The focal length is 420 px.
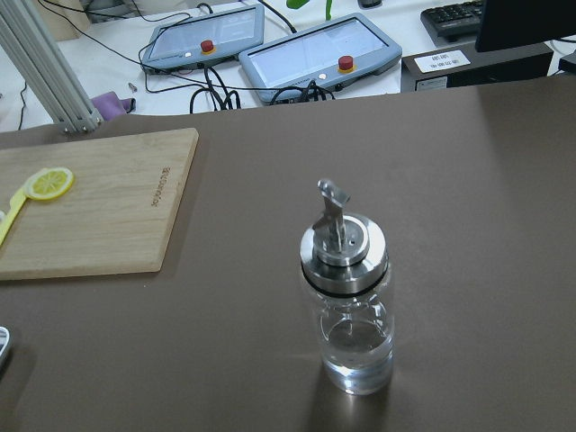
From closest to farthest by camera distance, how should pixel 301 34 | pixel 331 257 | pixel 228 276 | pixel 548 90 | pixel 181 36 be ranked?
1. pixel 331 257
2. pixel 228 276
3. pixel 548 90
4. pixel 301 34
5. pixel 181 36

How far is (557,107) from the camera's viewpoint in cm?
52.7

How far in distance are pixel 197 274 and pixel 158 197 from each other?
0.417ft

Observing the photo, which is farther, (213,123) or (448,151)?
(213,123)

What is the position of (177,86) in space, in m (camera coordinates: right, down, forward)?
(-0.249, -0.286, 0.932)

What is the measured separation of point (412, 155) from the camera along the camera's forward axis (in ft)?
1.693

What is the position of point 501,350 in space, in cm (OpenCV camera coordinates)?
(17.7, 11.3, 34.7)

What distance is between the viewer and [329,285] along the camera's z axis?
23.7 cm

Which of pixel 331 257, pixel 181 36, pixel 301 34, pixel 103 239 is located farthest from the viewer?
pixel 181 36

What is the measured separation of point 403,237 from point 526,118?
9.68 inches

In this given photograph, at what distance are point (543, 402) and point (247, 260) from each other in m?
0.291

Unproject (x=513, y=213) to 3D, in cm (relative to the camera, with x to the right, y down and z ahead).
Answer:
(23.4, -0.1, 43.4)

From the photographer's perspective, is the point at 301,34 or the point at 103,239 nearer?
the point at 103,239

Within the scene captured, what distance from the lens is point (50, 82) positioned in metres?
0.606

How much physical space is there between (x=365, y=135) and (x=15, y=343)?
47.3 centimetres

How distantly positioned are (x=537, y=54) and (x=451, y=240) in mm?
441

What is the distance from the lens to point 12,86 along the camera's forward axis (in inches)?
42.90

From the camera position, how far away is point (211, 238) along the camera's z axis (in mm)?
483

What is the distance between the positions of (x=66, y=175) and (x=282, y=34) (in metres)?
0.645

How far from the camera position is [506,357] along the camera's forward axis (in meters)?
0.342

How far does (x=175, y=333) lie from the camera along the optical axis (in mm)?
410

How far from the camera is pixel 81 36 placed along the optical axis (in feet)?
4.037

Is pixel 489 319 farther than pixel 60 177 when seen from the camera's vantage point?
No
